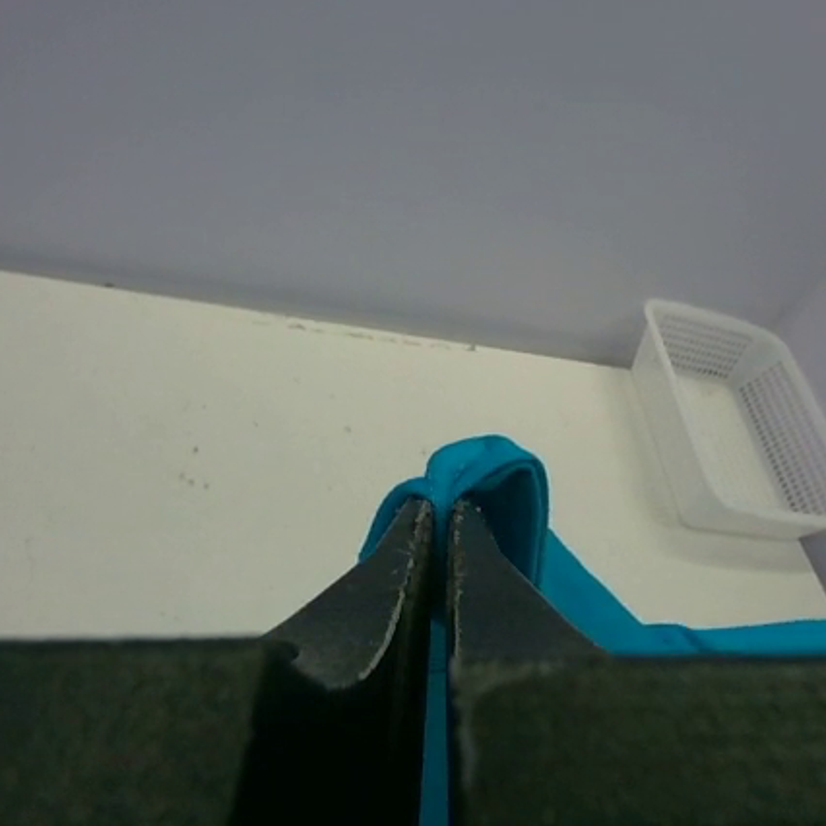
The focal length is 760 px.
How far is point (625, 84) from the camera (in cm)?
77.4
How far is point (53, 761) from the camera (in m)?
0.03
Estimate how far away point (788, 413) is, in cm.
109.8
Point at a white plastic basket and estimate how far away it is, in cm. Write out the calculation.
Location: (755, 466)
Endpoints: (702, 311), (783, 537)
Size in pixels = sqrt((783 - 702)^2 + (537 - 311)^2) = 240 px
Actual size: about 33.8 cm
Distance from the camera = focal length * actual size / size in pixels = 760 * 33.8 / 240 = 107.0 cm
